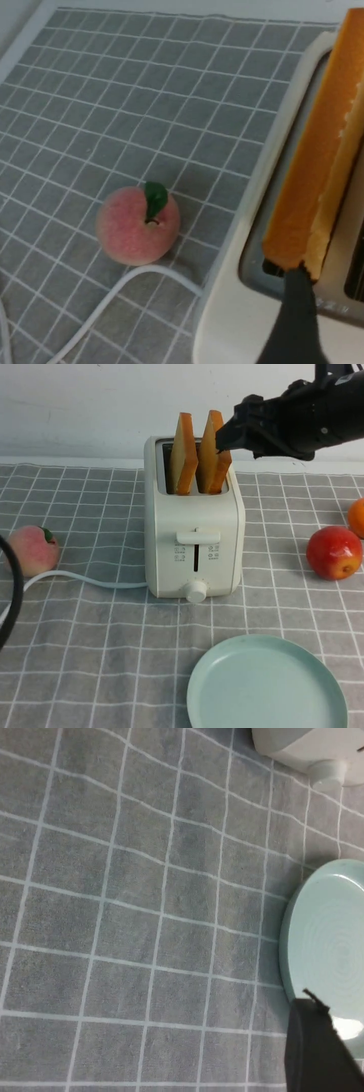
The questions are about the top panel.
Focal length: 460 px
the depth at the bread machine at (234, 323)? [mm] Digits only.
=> 217
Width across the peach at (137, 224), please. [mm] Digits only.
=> 79
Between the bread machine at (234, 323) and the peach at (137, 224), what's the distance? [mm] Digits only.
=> 226
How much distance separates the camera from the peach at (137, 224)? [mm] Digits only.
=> 422
